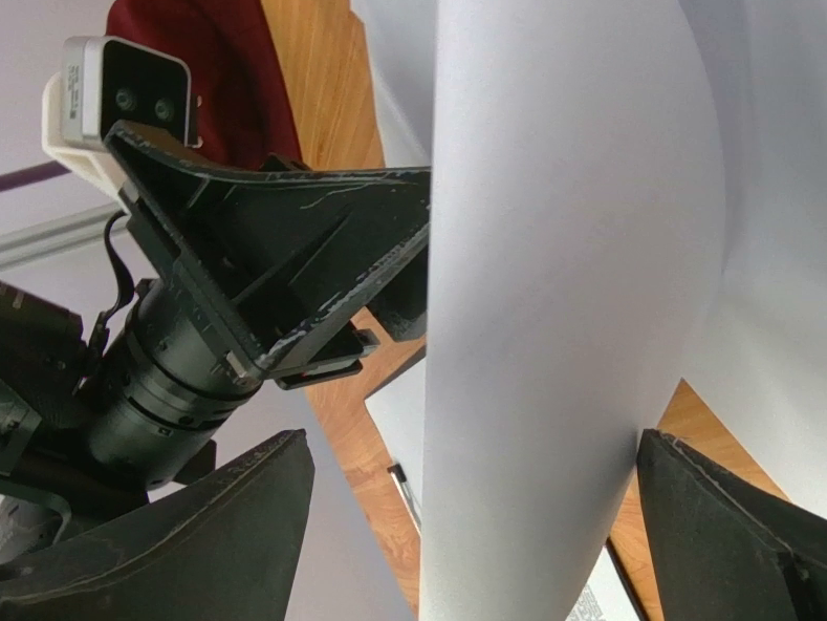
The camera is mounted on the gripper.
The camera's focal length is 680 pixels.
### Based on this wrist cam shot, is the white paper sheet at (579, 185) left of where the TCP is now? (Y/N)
N.

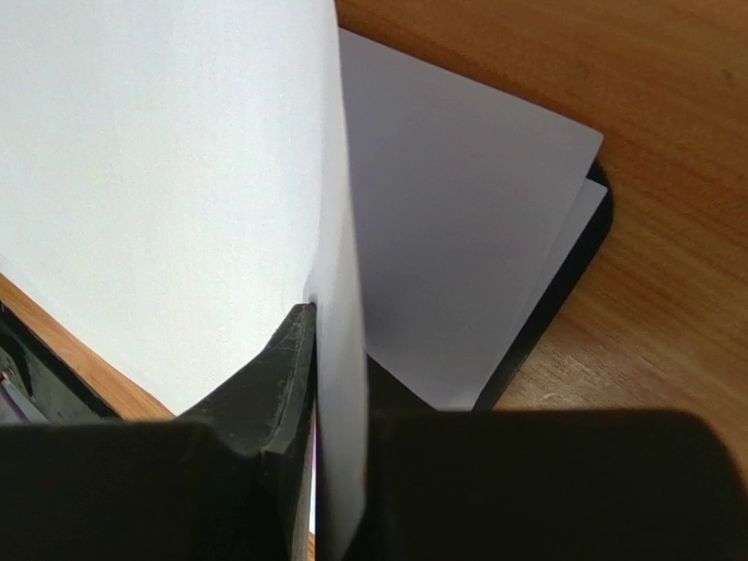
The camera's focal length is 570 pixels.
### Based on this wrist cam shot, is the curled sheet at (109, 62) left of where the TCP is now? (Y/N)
Y.

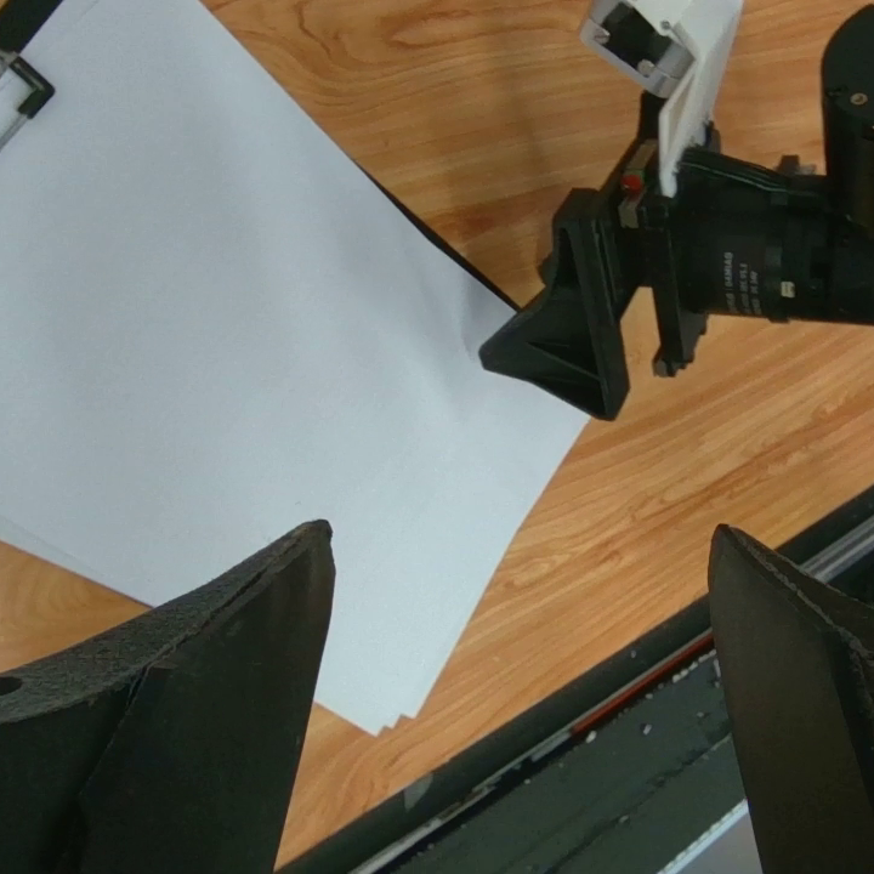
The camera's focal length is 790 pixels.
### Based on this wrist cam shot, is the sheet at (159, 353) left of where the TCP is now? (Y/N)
Y.

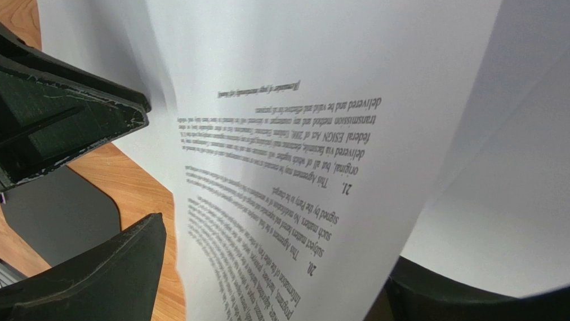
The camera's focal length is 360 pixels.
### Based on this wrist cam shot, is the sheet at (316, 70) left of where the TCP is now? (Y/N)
N.

